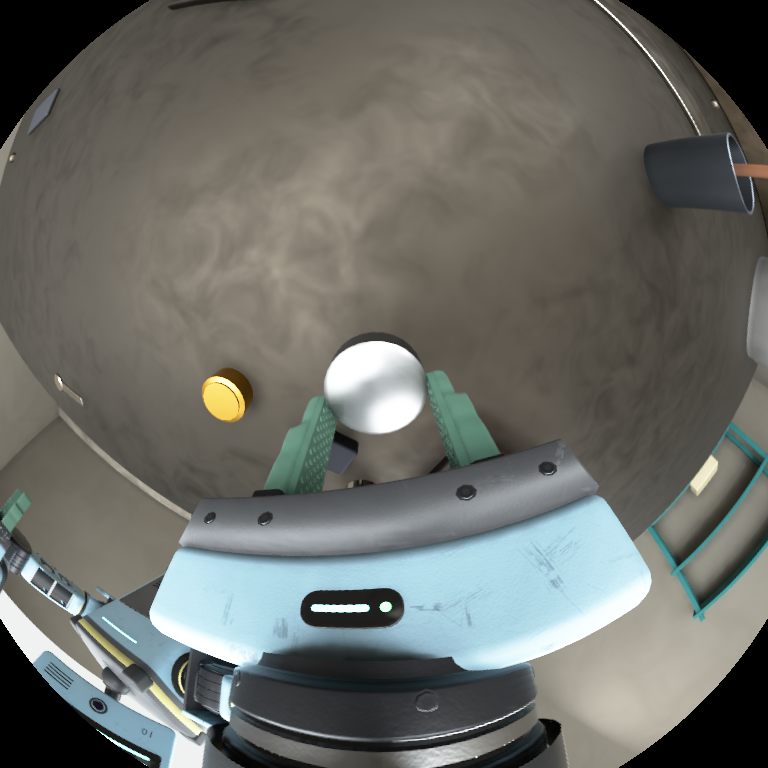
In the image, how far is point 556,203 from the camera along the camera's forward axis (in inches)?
6.99

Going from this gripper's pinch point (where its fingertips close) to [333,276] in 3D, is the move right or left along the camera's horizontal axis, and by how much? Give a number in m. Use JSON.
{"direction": "left", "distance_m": 0.039}

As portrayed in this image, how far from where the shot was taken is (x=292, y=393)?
0.850ft

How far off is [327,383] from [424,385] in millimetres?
51

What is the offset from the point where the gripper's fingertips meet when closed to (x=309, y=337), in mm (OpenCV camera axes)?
(-64, -50, 82)

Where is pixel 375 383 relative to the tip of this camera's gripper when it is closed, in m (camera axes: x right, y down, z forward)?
(-0.002, -0.009, -0.013)

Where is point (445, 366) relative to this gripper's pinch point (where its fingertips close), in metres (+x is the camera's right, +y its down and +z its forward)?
(0.060, -0.025, 0.097)

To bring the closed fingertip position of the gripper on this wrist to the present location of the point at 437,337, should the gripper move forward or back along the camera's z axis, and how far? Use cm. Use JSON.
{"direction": "forward", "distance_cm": 8.5}

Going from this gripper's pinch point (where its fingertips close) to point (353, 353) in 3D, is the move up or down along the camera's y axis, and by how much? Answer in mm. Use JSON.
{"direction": "up", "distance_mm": 23}

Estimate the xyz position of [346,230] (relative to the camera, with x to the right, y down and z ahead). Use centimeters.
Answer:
(-3.1, -12.5, 19.5)

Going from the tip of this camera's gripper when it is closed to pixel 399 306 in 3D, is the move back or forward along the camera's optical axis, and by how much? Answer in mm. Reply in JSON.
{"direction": "forward", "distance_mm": 72}

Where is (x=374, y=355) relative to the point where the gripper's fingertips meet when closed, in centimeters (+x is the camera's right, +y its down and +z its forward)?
(-0.2, -2.2, -1.9)

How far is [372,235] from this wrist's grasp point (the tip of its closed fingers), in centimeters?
13.7

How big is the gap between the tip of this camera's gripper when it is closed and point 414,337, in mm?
102

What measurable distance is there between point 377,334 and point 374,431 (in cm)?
5.4

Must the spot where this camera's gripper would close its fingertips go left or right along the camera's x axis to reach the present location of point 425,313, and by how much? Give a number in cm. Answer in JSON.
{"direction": "right", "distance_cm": 3.9}

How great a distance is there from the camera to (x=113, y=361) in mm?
234

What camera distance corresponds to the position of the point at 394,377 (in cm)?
13.9

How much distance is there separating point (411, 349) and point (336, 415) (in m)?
0.06

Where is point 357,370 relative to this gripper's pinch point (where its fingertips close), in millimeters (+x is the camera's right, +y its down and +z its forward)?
(-11, -15, -16)
